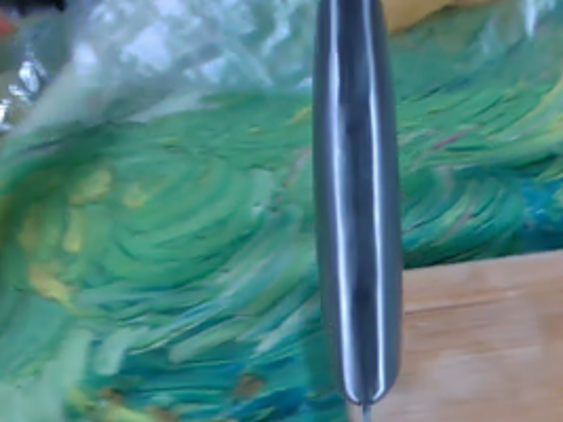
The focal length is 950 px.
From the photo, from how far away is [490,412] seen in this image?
383 millimetres

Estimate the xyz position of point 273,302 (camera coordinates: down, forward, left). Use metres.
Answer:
(0.040, 0.414, 0.004)

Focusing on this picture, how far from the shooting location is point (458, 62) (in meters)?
0.428

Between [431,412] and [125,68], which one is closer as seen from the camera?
[431,412]

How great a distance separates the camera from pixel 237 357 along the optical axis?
41.3 cm

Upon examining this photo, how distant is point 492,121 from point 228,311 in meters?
0.144

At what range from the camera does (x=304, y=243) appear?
0.417m

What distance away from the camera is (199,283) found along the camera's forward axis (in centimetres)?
41.9

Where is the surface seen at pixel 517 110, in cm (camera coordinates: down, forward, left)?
(-4.5, 42.2, -10.5)

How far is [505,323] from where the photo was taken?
0.390m

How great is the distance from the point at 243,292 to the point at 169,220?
47 mm

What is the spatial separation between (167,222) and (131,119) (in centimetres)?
4.7

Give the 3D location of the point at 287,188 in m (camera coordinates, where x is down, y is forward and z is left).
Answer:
(-0.010, 0.424, -0.003)

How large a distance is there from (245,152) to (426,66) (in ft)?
0.295

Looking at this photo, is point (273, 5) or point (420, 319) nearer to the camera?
point (420, 319)

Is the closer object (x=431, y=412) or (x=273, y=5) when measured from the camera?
(x=431, y=412)

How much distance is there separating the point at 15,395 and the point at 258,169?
143mm

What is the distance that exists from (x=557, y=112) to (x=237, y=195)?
148mm

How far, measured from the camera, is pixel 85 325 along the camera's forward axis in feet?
1.385

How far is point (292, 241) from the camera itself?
41.8cm

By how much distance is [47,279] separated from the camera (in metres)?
0.427
